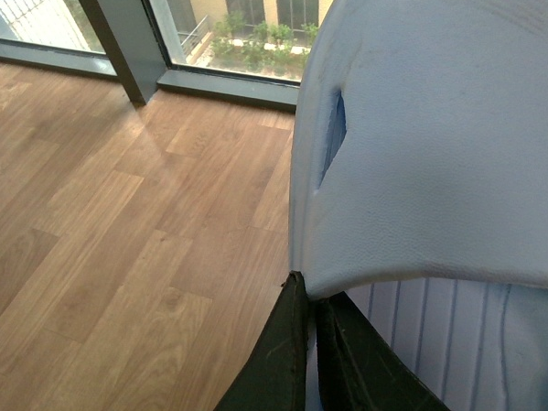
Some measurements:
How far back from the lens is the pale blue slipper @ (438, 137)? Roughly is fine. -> 8 cm
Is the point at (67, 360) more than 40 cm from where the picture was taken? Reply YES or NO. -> YES
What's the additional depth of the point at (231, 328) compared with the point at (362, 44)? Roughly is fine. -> 59 cm
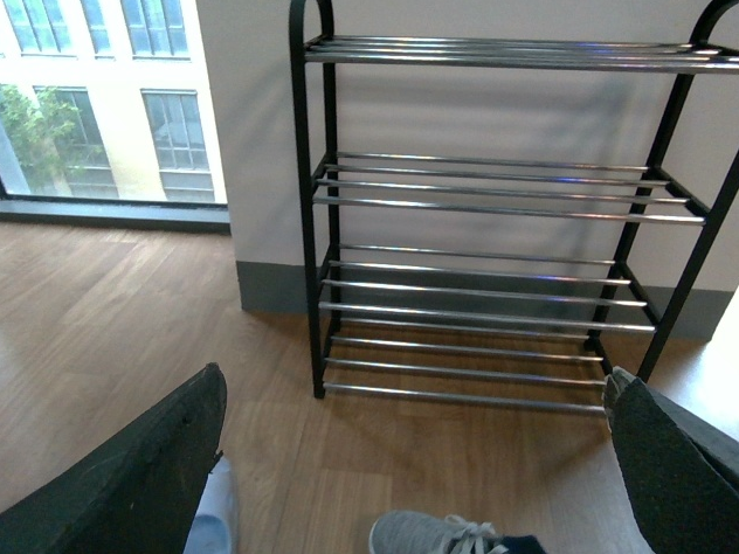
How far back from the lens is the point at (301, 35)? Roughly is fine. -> 45 cm
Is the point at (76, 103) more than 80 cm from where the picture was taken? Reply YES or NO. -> YES
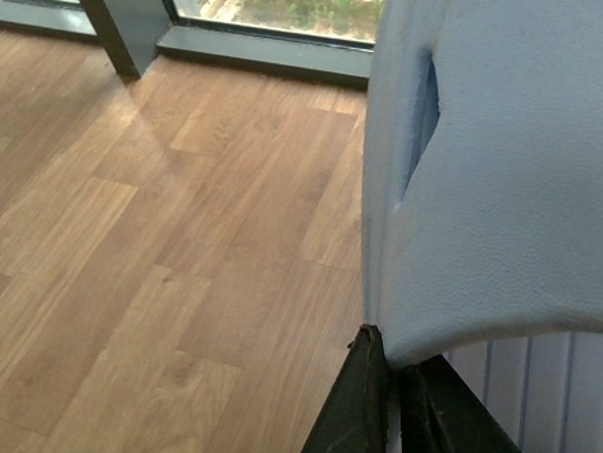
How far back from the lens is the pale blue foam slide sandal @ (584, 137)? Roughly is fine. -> 7 cm
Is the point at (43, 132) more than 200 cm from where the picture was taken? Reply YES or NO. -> NO
